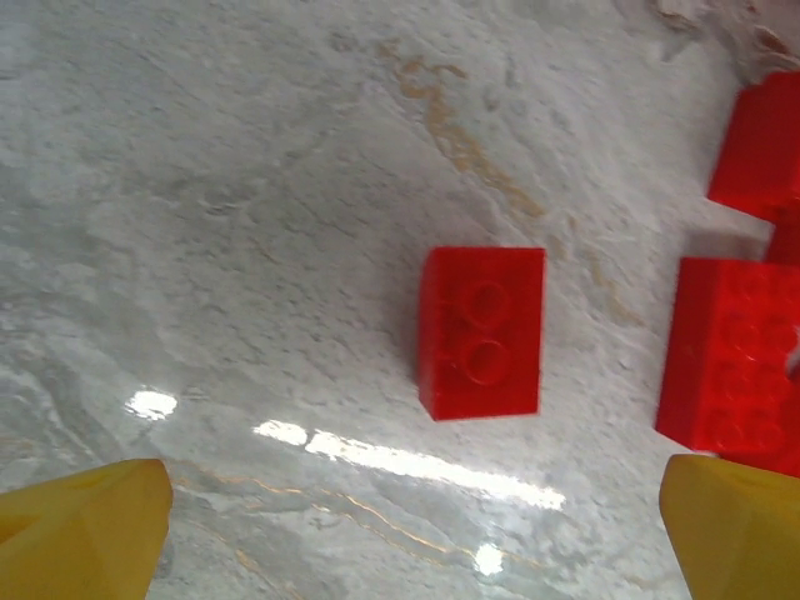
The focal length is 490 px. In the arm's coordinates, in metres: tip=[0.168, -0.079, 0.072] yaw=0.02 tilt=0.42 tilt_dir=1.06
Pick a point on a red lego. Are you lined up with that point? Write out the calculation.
Red lego: pixel (481, 293)
Where the gripper would land: (368, 395)
Offset right in the image ≈ 0.030 m
Offset up in the image ≈ 0.032 m
Image right, in the arm's axes = (cos(yaw), sin(yaw)) = (cos(0.02), sin(0.02)) = (1.000, 0.020)
Image up, in the arm's axes = (-sin(yaw), cos(yaw)) = (-0.020, 1.000)
Move = offset right · image right + offset up · image up = 0.030 · (1.000, 0.020) + 0.032 · (-0.020, 1.000) = (0.029, 0.033) m
New position = tip + move = (0.168, -0.079) + (0.029, 0.033) = (0.197, -0.046) m
Length of the move = √(0.029² + 0.033²) = 0.044 m
Lined up (within 0.02 m)? 0.044 ≥ 0.02, so no
